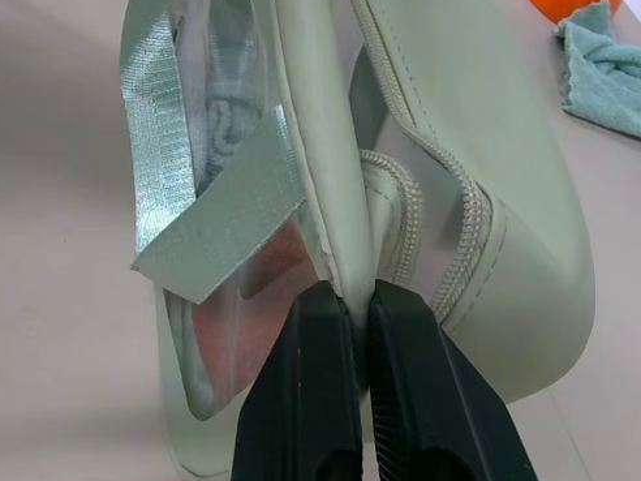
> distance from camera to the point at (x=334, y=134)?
9.4 cm
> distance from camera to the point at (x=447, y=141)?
10.7 cm
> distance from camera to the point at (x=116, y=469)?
18.7 cm
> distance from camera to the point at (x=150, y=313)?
22.2 cm
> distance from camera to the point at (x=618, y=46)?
49.0 cm
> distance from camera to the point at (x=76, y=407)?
19.2 cm
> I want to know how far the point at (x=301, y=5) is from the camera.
10.1 cm
